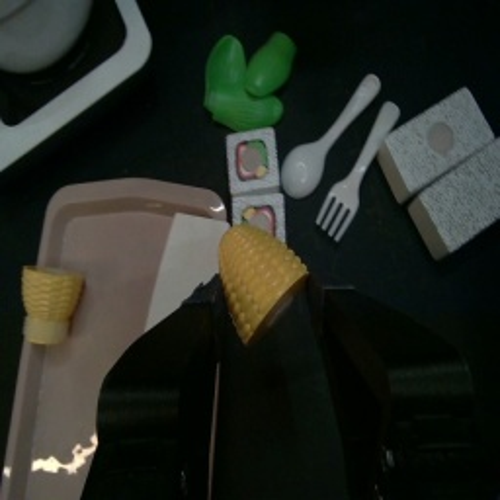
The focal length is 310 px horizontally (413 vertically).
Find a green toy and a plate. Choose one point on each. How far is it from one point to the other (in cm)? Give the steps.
Green toy: at (250, 71), depth ≈ 24.0 cm
Plate: at (110, 352), depth ≈ 22.5 cm
Gap across the image ≈ 19.2 cm
Depth gap = 24.0 − 22.5 = 1.5 cm
Distance = √(gap across the image² + depth gap²) = √(19.2² + 1.5²) = 19.3 cm
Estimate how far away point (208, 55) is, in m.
0.27
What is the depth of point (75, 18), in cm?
22.3
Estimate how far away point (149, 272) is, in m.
0.23
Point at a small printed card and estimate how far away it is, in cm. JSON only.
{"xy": [254, 180], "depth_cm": 21.8}
